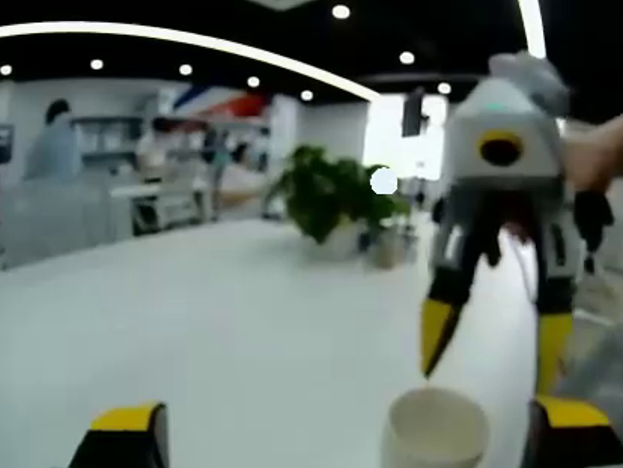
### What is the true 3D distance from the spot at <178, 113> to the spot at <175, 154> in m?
0.90 m.

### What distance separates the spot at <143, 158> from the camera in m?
4.23 m.

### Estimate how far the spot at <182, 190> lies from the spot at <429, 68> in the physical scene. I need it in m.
4.05 m.

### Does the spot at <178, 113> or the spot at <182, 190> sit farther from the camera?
The spot at <178, 113>.

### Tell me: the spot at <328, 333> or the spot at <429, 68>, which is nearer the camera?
The spot at <328, 333>.

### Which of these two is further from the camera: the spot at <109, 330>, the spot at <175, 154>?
The spot at <175, 154>.

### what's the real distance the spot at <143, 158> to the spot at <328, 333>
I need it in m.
4.71 m.

